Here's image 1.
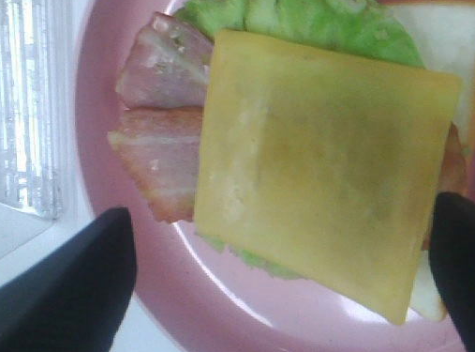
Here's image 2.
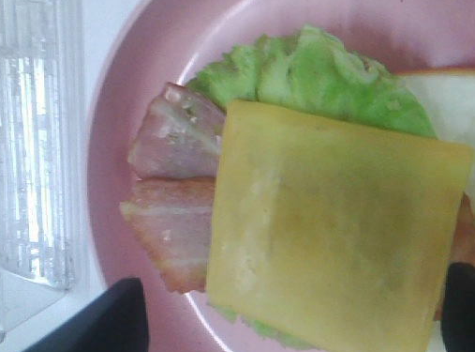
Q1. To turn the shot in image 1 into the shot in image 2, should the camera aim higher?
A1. yes

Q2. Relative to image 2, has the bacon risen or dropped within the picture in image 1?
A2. risen

